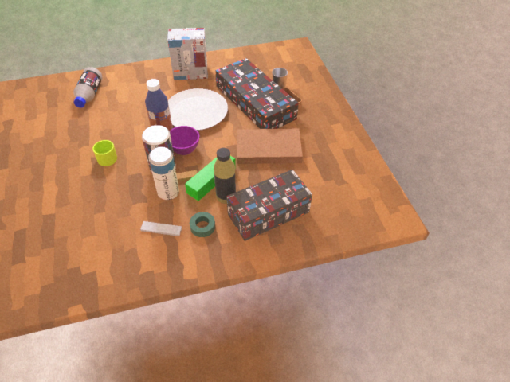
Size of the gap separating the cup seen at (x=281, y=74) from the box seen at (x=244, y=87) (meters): 0.017
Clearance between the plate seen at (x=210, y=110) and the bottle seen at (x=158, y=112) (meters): 0.008
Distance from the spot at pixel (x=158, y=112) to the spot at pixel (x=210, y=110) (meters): 0.202
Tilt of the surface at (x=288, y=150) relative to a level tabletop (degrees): 0
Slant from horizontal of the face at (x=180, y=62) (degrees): 90
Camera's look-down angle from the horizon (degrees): 50
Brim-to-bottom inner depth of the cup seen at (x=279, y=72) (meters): 0.056
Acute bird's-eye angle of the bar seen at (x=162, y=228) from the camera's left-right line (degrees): 9
